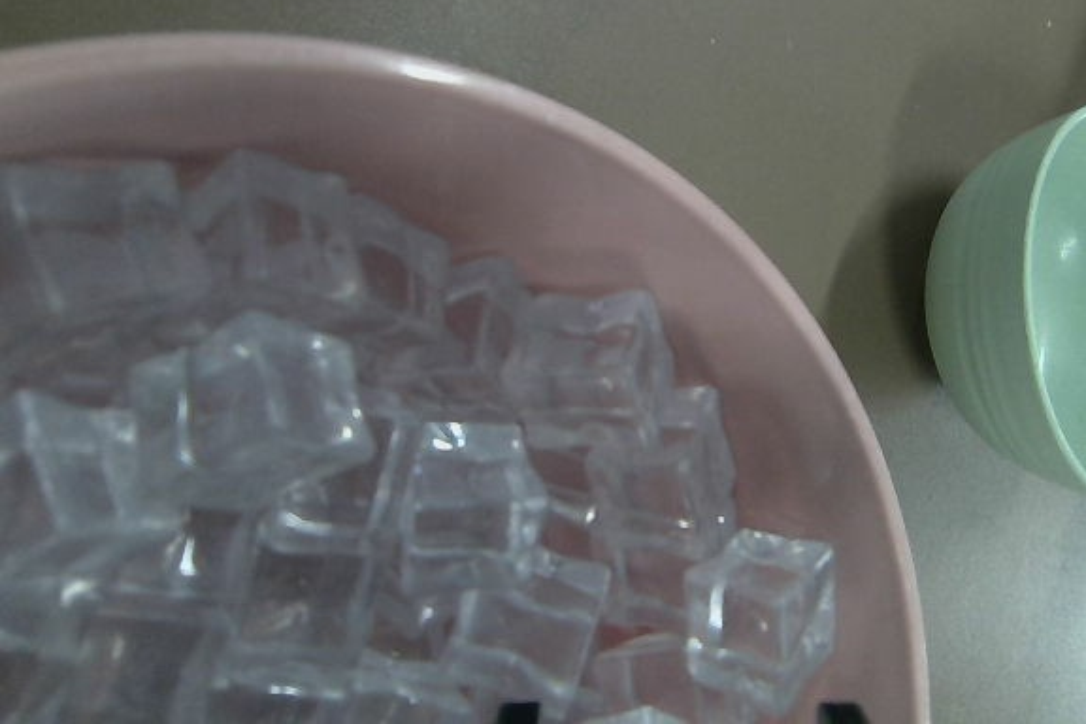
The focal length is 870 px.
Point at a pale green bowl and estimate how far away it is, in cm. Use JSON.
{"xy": [1066, 276], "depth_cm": 34.3}
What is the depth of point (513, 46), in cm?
22.5
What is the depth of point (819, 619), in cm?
16.4
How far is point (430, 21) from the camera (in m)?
0.212
